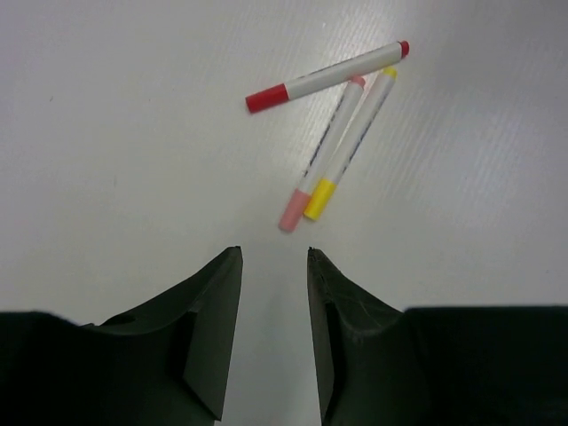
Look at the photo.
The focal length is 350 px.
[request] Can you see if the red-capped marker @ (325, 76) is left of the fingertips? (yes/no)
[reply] no
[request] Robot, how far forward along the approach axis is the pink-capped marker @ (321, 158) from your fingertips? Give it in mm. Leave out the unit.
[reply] 111
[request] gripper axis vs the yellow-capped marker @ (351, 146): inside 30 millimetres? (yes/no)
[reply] no
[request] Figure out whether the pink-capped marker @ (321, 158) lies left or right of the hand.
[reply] right
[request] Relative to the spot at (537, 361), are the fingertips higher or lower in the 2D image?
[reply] higher
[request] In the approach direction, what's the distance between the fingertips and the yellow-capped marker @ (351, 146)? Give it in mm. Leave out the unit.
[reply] 116
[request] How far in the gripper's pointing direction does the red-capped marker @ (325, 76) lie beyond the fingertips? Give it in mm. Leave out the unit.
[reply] 155
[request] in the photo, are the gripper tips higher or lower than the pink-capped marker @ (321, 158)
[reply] lower
